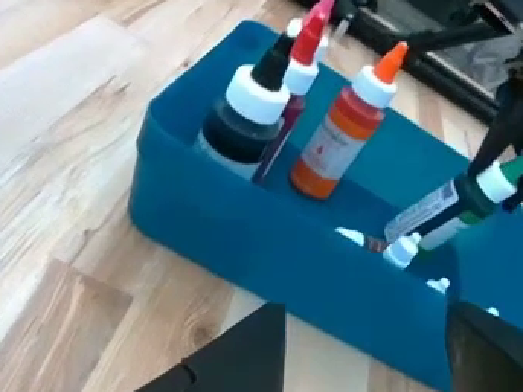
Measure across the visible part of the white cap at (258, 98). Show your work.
Actual size ≈ 2.7 cm
Opposite edges: (231, 80), (281, 113)
Apparent size = √((281 − 231)² + (113 − 80)²) = 60 px
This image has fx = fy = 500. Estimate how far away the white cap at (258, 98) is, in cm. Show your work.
Distance from the camera = focal length × actual size / apparent size = 500 × 2.7 / 60 = 22.5 cm
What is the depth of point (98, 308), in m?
0.221
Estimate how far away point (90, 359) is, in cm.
20.4
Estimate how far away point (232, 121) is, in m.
0.229
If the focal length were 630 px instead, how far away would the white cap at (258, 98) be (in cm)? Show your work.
Distance from the camera = focal length × actual size / apparent size = 630 × 2.7 / 60 = 28.4 cm
